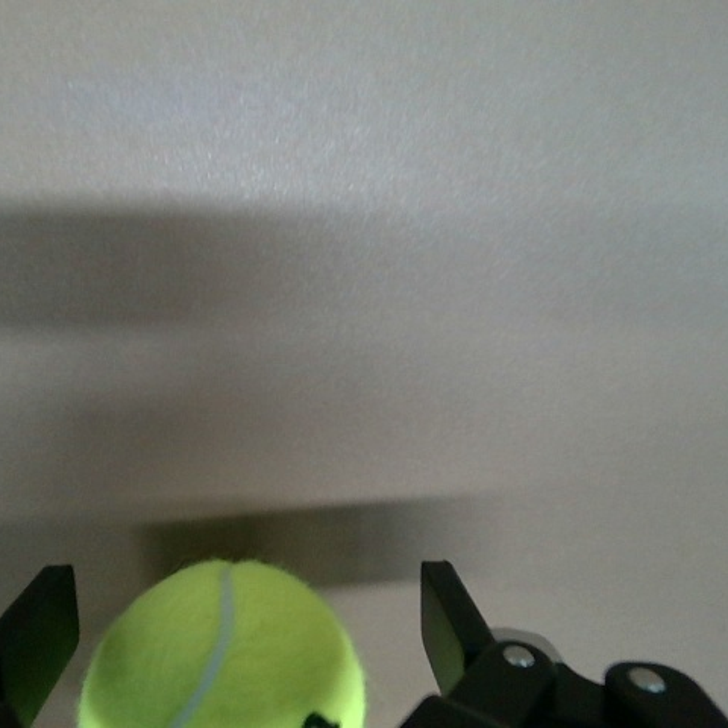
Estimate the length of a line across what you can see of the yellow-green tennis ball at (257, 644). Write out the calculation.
Real span ~ 5.7 cm
Edge pixels: (100, 644), (351, 644)
Span in the image = 351 - 100 = 251 px
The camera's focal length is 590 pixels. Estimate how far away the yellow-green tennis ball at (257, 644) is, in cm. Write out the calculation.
Depth = focal length * real span / span in the image = 590 * 5.7 / 251 = 13.4 cm
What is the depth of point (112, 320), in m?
0.149
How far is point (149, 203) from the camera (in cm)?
14.3
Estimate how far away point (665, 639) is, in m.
0.191
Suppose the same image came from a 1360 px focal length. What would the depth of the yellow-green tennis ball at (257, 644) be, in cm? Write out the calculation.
Depth = focal length * real span / span in the image = 1360 * 5.7 / 251 = 30.9 cm
